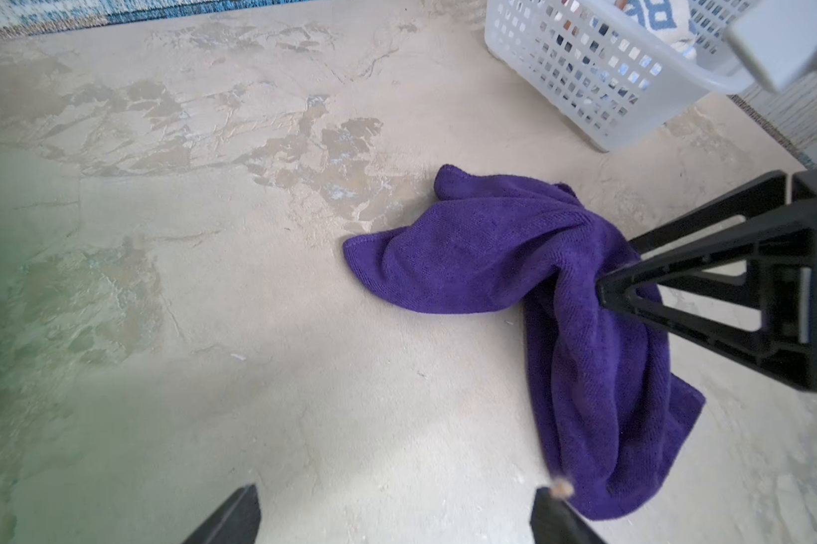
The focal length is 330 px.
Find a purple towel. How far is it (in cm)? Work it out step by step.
Pixel: (509, 242)
Edge pixels: (438, 202), (677, 454)
Size in the image = sqrt((677 - 438)^2 + (454 - 202)^2) = 347 px
Physical size ≈ 21.7 cm
Depth = focal length * physical size / size in the image = 330 * 21.7 / 347 = 20.6 cm
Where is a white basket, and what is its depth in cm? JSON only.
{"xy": [619, 82], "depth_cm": 28.8}
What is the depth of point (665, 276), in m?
0.154
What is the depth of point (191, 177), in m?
0.258
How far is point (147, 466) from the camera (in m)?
0.181
